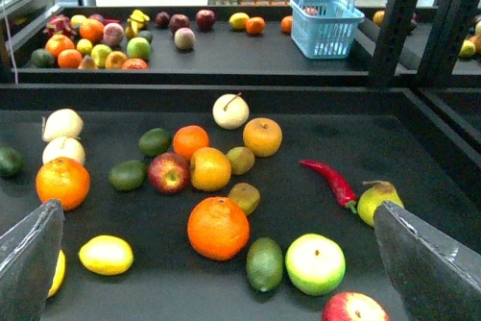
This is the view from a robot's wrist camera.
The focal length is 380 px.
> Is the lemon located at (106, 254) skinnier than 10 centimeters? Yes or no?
yes
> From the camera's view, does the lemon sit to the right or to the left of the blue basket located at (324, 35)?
left
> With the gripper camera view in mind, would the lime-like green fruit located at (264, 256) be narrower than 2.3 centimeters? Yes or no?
no
